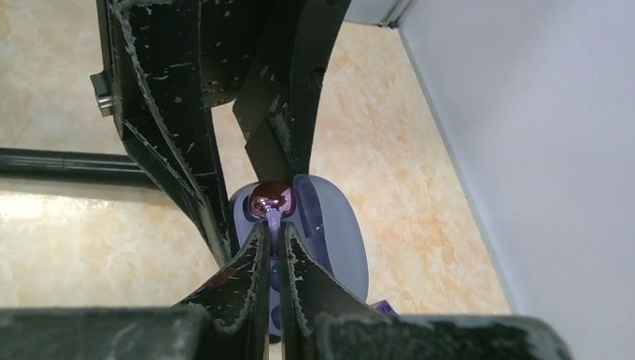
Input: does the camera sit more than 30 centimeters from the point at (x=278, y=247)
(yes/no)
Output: no
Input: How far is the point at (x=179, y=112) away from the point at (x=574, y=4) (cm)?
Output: 62.6 centimeters
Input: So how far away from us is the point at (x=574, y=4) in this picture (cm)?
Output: 56.5 centimeters
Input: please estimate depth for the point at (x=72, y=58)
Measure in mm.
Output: 511 millimeters
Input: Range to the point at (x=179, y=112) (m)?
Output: 0.127 meters
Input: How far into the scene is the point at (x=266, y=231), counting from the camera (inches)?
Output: 5.3 inches
